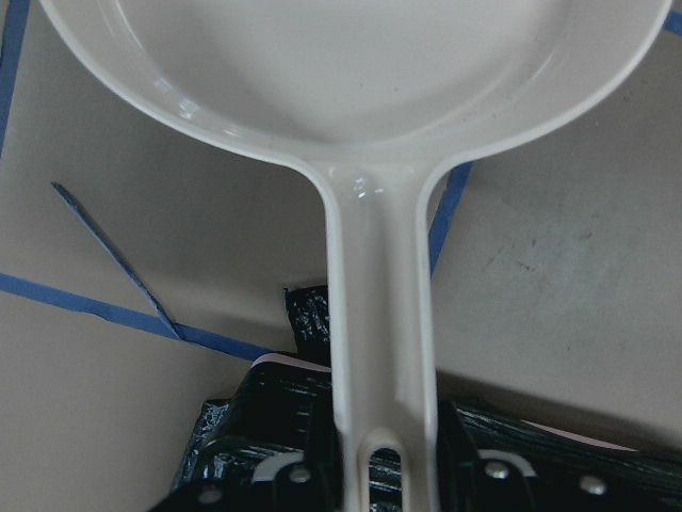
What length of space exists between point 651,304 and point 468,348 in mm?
113

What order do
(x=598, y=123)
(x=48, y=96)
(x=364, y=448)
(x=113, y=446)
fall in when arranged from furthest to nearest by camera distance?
(x=113, y=446), (x=598, y=123), (x=48, y=96), (x=364, y=448)

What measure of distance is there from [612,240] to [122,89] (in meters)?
0.262

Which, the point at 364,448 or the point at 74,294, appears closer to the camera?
the point at 364,448

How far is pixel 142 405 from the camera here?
0.291m

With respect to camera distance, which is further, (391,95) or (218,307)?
(218,307)

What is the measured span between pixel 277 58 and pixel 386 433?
0.137m

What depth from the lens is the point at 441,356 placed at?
0.973ft

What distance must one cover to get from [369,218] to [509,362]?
0.191 meters

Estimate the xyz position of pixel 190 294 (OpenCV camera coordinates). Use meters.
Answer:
(-0.089, 0.022, 0.277)

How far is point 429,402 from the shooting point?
13.6cm

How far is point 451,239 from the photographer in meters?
0.280

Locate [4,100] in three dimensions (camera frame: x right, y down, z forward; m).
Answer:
(-0.172, -0.077, 0.247)

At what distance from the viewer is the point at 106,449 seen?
29.6cm

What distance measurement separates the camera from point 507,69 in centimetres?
18.6

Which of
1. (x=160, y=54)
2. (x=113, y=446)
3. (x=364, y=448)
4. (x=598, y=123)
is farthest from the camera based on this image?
(x=113, y=446)

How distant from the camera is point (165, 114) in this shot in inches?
6.15

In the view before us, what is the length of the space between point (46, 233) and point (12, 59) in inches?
3.43

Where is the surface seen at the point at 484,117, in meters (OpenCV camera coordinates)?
(0.049, -0.050, 0.182)

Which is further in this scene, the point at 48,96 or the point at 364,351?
the point at 48,96

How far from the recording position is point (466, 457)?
11.6cm

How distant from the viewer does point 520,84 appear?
0.601 feet

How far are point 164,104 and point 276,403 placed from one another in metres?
0.138
